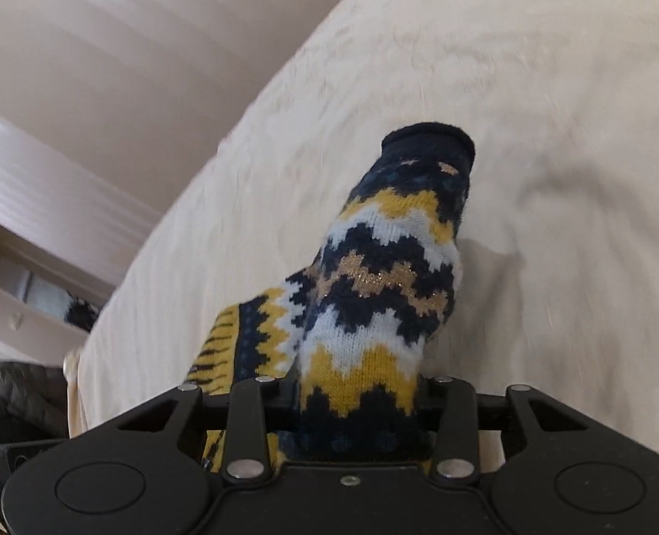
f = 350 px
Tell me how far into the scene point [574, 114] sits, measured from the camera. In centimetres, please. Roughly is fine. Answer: Around 15 centimetres
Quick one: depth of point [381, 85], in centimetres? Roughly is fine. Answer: Around 31 centimetres
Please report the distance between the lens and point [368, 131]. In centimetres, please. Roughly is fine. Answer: Around 29 centimetres
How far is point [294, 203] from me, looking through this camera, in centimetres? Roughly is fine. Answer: Around 32 centimetres
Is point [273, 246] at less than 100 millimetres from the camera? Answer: No
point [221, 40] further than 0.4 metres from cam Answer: Yes
